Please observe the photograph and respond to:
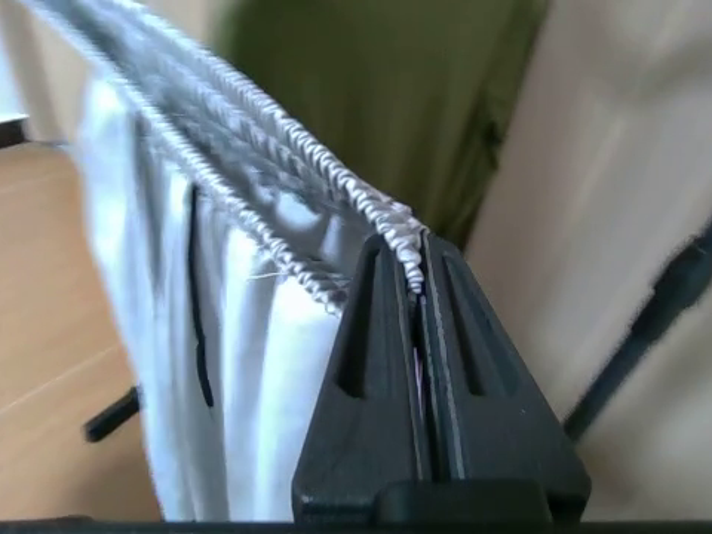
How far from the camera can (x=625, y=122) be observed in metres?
0.48

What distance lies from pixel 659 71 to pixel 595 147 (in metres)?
0.09

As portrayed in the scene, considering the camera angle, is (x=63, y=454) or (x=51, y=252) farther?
(x=51, y=252)

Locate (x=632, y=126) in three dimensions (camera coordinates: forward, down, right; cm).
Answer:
(47.9, -14.3, 28.3)

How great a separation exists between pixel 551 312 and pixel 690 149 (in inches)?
10.78

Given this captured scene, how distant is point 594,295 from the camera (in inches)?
23.98

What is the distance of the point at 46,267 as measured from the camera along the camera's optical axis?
4.169 feet

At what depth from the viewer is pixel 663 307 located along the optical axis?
0.35m

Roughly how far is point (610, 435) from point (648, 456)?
5.7 cm

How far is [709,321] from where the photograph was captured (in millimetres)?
544

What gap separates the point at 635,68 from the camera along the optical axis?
45.0 cm

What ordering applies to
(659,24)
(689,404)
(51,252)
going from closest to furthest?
(659,24) < (689,404) < (51,252)

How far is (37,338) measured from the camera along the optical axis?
1115 mm

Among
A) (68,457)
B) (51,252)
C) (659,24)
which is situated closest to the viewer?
(659,24)

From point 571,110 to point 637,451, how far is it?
1.741 feet

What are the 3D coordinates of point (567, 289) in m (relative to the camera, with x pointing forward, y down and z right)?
(0.630, 0.031, 0.283)

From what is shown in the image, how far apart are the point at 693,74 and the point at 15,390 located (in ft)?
4.14

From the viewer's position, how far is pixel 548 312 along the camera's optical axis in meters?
0.66

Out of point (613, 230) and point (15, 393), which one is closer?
point (613, 230)

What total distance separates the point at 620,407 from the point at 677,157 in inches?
15.40

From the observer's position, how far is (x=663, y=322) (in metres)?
0.36

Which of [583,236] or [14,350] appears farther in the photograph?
[14,350]

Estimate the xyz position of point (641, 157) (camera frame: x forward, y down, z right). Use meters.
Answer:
(0.490, -0.114, 0.299)
